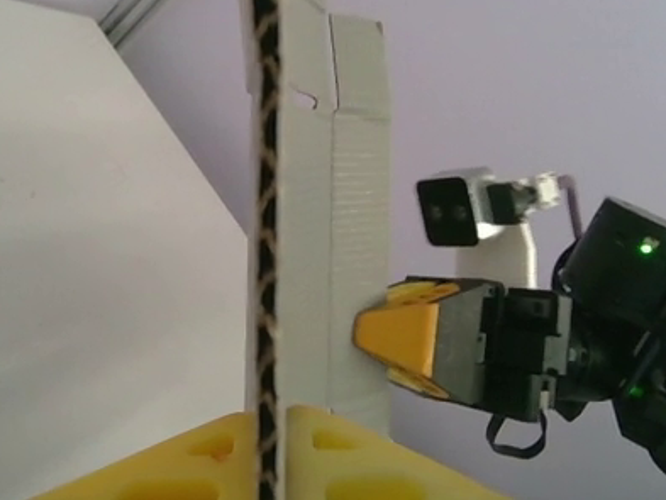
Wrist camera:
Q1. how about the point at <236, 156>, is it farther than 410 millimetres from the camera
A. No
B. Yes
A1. B.

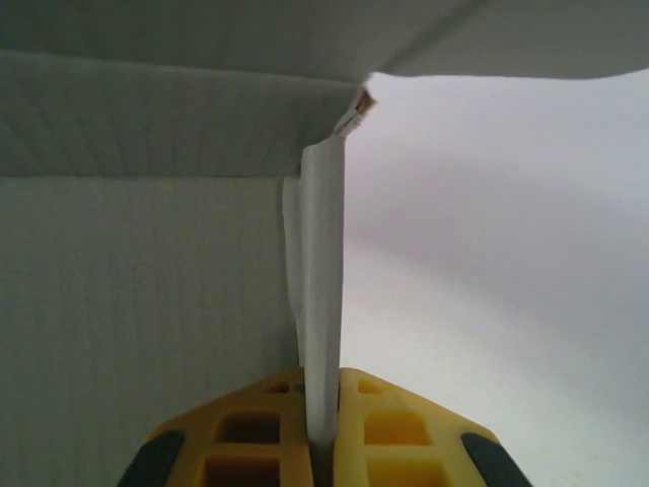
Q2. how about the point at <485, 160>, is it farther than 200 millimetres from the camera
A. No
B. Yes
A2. B.

